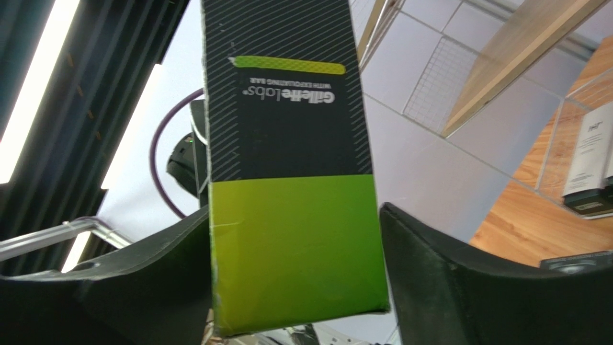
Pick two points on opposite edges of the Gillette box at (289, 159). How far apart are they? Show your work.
Actual span ≈ 5.2 cm
Edge pixels: (208, 169), (369, 150)
Span in pixels = √((369 − 208)² + (169 − 150)²) = 162 px
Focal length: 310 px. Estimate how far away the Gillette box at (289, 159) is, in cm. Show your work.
Distance = focal length × actual span ÷ span in pixels = 310 × 5.2 ÷ 162 = 10.0 cm
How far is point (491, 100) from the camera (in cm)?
37.6
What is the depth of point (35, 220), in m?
2.11
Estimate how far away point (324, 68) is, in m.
0.11
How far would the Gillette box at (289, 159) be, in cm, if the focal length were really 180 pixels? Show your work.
Distance = focal length × actual span ÷ span in pixels = 180 × 5.2 ÷ 162 = 5.8 cm
